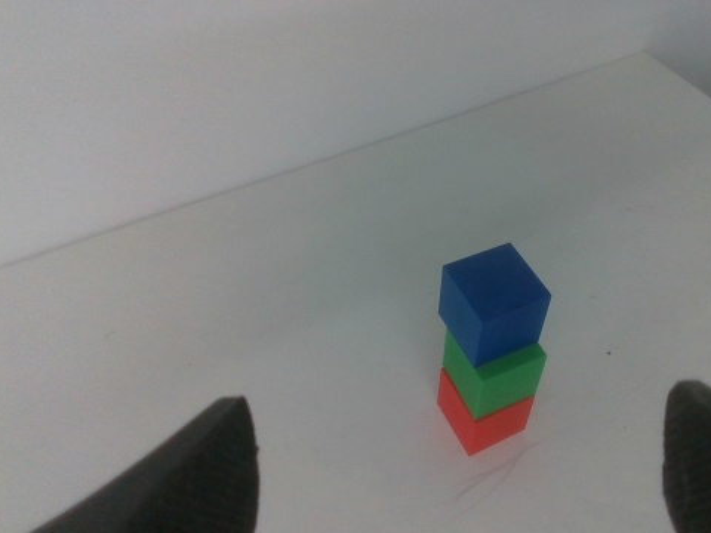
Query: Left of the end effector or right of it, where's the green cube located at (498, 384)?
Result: right
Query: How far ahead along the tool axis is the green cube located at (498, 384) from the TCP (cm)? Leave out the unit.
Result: 28.0
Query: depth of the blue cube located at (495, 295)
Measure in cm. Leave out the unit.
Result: 40.2
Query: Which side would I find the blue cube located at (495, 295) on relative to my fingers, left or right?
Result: right
